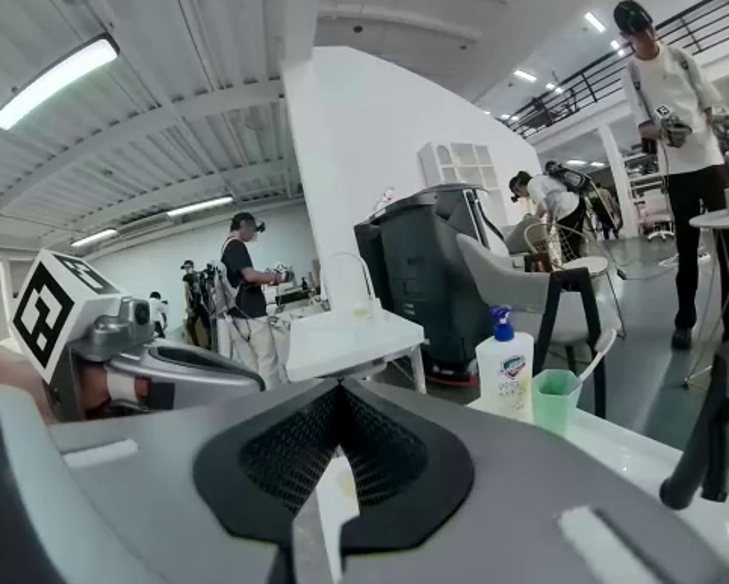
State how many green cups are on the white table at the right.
There is one green cup.
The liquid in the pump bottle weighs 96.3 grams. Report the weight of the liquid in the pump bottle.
96.3 grams
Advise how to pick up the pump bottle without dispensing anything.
Grip its body, avoiding the pump.
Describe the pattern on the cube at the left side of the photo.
The cube has a blocky black-and-white square marker pattern on its faces.
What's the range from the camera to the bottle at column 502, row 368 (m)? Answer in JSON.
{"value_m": 0.32}
